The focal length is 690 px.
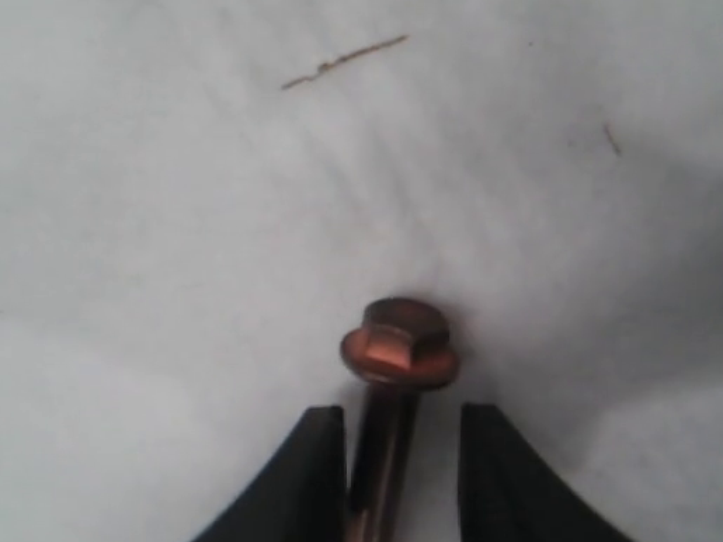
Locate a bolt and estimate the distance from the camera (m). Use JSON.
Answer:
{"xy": [396, 343], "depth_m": 0.112}

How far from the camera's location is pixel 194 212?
12.7cm

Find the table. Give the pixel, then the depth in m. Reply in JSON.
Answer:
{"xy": [156, 170], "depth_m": 0.125}

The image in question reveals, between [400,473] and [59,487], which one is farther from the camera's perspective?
[59,487]

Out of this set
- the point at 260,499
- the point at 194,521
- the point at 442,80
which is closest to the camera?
the point at 260,499

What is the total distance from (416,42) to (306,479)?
0.071 metres

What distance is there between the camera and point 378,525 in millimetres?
123

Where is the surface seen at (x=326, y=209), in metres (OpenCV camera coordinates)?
(-0.006, -0.011, 0.124)

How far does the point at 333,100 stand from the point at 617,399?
7.5 centimetres

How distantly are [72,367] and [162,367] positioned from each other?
1.8 centimetres

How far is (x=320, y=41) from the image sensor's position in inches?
4.56

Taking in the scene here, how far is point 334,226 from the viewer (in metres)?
0.124

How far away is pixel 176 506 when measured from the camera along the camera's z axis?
145mm

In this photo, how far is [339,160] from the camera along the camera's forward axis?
0.397 feet

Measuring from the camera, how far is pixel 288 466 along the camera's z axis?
9.4cm

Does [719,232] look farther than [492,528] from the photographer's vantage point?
Yes

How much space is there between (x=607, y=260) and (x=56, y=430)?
0.368 ft

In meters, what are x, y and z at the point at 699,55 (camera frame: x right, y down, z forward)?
(0.054, -0.035, 0.109)

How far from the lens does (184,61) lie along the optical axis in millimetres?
119
